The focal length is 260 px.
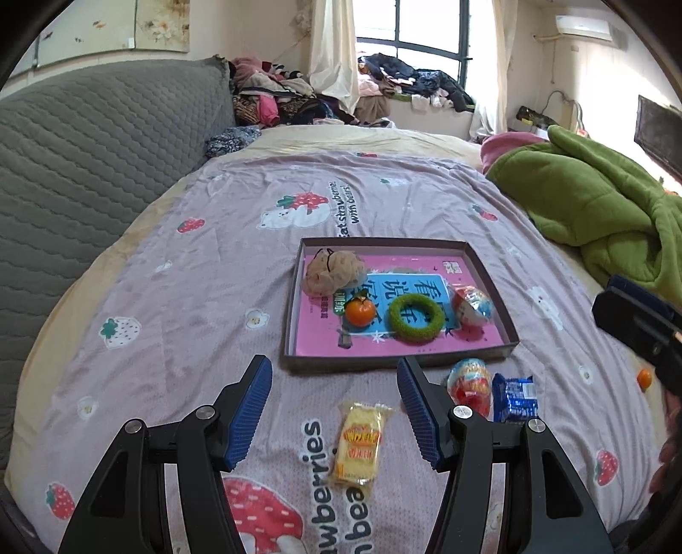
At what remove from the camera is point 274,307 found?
14.20 inches

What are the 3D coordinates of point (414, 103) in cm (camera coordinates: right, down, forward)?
(78.8, -192.4, 209.3)

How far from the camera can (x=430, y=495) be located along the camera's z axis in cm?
18.0

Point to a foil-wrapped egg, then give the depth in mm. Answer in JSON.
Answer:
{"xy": [472, 304], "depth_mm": 307}

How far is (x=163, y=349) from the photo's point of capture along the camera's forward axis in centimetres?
29.5

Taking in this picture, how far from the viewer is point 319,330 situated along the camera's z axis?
0.337 metres

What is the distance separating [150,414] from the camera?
0.229 metres

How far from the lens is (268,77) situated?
135.0 centimetres

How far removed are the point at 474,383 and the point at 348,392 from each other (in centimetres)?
13.6

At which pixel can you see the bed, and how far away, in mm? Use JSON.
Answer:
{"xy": [179, 324], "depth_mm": 327}

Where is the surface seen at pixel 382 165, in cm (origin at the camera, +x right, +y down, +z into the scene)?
(14.7, -40.3, 76.0)

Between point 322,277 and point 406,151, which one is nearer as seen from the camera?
point 322,277

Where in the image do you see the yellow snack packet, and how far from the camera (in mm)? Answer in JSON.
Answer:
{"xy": [358, 448], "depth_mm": 209}

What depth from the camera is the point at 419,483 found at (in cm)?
19.1

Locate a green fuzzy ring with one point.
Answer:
(416,318)

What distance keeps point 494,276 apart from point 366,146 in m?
0.855

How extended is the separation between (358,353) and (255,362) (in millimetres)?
217

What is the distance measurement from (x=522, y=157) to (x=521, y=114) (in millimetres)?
2604

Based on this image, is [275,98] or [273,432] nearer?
[273,432]

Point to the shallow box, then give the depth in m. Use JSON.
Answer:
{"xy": [294, 307], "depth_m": 0.349}

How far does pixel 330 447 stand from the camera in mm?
229

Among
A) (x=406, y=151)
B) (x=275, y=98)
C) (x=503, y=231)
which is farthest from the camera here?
(x=275, y=98)

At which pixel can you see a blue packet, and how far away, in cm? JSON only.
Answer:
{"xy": [515, 396], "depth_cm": 23.4}
